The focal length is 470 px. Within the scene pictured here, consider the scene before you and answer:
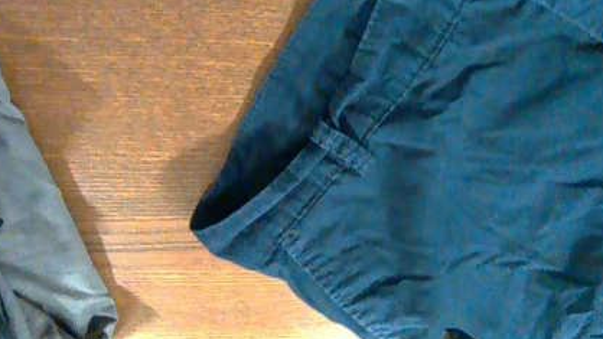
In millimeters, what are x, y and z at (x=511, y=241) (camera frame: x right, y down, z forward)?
(122, 42, 276)

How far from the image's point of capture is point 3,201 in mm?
233

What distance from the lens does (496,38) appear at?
0.246 m

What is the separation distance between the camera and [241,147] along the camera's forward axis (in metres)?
0.253

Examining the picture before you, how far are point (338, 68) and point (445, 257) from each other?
12.1cm

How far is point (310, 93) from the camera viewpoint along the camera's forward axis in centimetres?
24.6

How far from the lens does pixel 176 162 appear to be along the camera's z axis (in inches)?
10.08

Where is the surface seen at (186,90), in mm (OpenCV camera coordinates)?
(-60, -41, 245)

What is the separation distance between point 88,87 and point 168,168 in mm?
58

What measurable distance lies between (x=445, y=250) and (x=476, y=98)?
0.085m

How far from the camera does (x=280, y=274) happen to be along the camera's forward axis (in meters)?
0.258

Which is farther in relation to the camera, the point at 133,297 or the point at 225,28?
the point at 133,297

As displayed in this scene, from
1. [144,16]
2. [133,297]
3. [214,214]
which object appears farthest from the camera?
[133,297]

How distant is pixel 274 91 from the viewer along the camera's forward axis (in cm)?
24.6

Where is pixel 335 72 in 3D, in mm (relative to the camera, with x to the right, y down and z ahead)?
(17, -49, 244)

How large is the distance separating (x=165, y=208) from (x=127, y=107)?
60 millimetres

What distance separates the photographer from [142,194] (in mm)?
259

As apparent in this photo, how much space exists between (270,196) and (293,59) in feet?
0.233

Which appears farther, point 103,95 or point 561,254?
point 561,254

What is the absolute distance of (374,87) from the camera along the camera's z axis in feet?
0.799

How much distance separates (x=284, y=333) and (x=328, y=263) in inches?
2.93

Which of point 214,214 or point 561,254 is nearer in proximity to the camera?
point 214,214

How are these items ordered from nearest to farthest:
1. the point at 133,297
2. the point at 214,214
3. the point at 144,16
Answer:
the point at 144,16 < the point at 214,214 < the point at 133,297
